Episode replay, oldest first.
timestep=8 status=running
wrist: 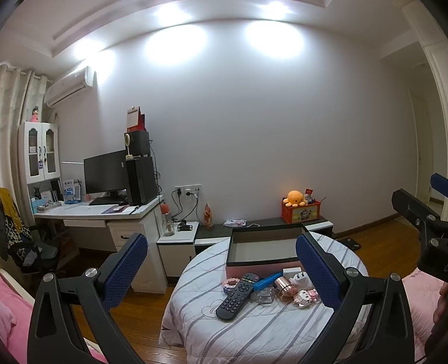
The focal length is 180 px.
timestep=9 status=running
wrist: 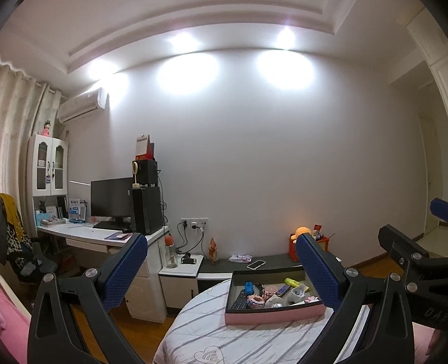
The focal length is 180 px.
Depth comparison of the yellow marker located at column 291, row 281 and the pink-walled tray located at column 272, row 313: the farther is the yellow marker.
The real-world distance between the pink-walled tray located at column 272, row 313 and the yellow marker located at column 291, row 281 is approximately 0.21 m.
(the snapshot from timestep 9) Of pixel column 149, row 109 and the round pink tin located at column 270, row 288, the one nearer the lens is the round pink tin located at column 270, row 288.
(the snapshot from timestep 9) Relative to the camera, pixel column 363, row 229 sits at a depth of 1.51 m.
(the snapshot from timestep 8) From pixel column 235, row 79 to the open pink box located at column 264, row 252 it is 1.49 m.
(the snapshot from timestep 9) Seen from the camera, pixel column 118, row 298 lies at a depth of 0.07 m.
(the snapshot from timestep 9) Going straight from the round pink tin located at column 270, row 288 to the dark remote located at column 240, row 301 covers 0.10 m.
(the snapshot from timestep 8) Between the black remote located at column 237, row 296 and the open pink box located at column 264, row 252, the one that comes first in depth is the black remote.
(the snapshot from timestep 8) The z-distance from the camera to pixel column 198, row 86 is 1.48 m.
